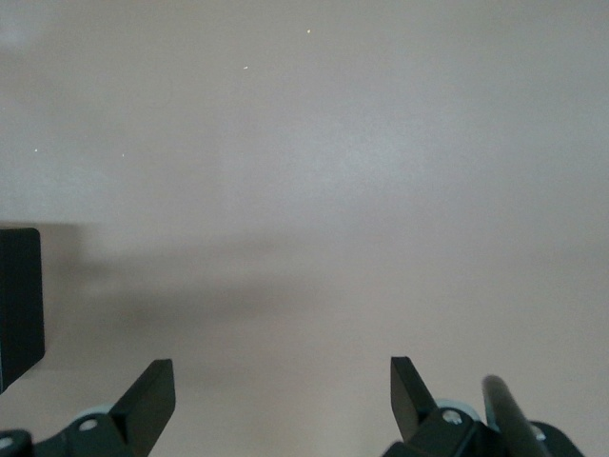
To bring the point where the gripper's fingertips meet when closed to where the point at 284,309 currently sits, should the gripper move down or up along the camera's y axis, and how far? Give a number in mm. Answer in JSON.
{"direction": "down", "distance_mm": 74}

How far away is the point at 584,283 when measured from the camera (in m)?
0.625

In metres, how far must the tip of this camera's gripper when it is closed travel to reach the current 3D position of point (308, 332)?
0.474

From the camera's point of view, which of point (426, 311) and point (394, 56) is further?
point (426, 311)

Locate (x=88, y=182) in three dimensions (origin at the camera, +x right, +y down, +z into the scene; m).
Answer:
(-0.354, -0.077, 0.592)

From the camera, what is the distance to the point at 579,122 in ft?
1.961

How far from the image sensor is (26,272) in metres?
0.551

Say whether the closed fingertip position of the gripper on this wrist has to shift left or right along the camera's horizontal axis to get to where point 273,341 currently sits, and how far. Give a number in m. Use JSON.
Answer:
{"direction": "left", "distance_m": 0.046}

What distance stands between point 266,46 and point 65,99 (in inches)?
13.03

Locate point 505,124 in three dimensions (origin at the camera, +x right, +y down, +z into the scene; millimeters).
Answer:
(324, -172, 596)

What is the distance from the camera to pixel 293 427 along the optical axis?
640mm

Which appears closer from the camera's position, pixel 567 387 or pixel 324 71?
pixel 324 71

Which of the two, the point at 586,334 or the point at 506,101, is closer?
the point at 506,101

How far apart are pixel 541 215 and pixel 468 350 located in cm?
26.0

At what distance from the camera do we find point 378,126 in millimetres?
592

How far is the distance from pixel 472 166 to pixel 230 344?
50.0cm

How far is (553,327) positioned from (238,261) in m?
0.553

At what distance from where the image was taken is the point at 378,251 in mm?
613

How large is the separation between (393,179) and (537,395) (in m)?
0.461

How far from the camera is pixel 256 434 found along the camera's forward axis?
2.097 feet

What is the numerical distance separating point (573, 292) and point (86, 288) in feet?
2.707

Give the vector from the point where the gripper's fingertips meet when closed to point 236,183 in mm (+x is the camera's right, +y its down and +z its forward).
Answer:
(-103, -135, 433)

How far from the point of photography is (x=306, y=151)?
59.4cm

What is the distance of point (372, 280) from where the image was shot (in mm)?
617

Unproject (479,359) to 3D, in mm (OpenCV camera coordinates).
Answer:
(299, 225, 635)
